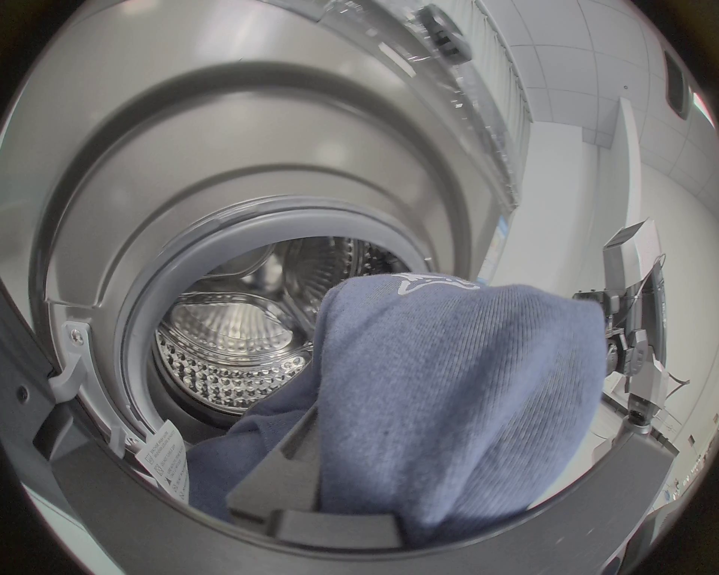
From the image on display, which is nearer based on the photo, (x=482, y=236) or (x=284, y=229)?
(x=284, y=229)

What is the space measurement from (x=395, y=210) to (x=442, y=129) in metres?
0.080

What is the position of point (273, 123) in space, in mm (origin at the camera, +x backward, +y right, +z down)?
(-77, -44, -85)

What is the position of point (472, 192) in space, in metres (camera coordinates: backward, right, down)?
(-0.181, 0.124, -0.103)

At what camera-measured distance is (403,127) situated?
0.358 ft

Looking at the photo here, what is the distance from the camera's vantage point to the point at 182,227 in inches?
2.81

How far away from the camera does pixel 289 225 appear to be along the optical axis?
9.9cm

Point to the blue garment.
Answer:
[449, 398]

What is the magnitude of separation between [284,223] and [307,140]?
0.050 m

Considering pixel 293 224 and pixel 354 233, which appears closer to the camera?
pixel 293 224

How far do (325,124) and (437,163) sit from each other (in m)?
0.099

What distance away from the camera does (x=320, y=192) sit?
108 millimetres

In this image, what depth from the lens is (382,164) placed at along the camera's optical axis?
12.2 cm

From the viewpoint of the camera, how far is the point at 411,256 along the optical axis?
0.170m

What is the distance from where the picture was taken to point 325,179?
10.7 cm

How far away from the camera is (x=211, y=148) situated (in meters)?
0.067

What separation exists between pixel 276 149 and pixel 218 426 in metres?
0.296
